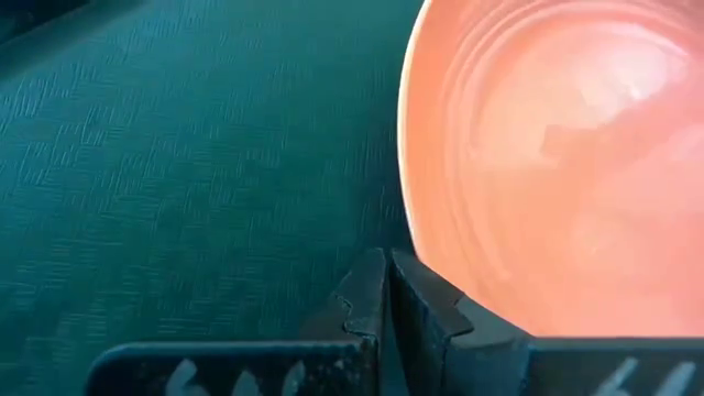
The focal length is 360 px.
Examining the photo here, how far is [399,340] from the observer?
0.088m

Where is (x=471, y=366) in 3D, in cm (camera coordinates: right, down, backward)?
(1.6, 2.3, -4.9)

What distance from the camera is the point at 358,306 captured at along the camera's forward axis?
0.225 feet

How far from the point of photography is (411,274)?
85 mm

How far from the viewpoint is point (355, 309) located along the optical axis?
6.7 cm

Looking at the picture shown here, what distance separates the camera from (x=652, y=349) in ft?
0.115

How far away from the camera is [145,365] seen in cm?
3.5

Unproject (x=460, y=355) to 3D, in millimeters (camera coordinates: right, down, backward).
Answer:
(16, 23, -53)

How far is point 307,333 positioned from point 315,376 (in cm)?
2.2

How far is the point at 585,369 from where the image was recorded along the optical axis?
0.036 m

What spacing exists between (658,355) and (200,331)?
0.132m

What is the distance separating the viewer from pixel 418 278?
82 millimetres

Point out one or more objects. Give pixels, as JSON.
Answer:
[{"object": "plate", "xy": [550, 176]}]
